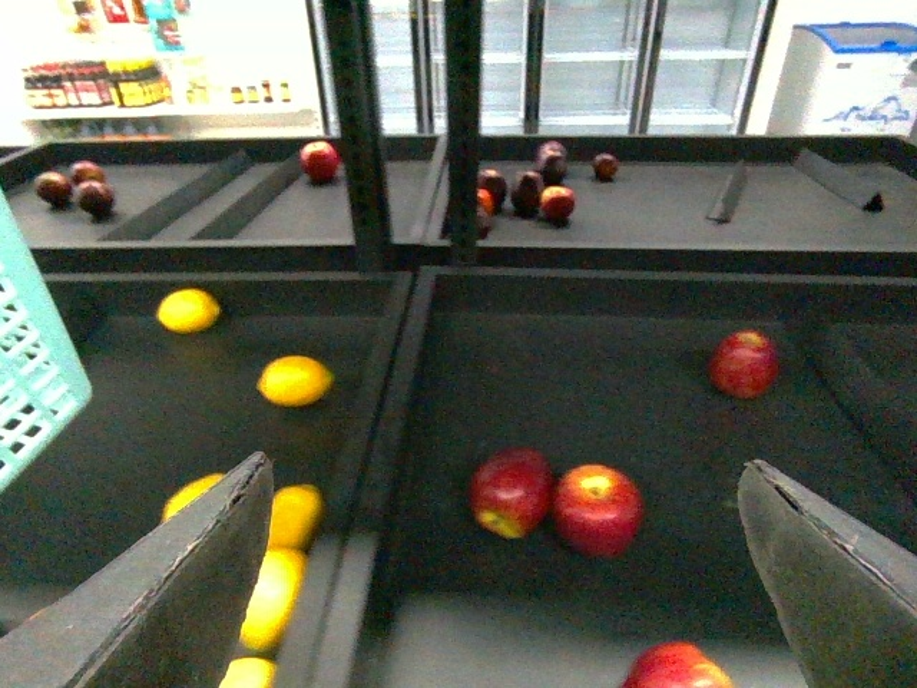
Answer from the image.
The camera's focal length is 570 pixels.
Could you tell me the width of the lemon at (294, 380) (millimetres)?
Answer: It's about 95 mm across.
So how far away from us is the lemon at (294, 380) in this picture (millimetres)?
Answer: Depth: 728 mm.
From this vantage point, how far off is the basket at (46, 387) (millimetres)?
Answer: About 434 mm from the camera.
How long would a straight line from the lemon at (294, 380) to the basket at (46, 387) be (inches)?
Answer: Somewhere around 12.3 in.
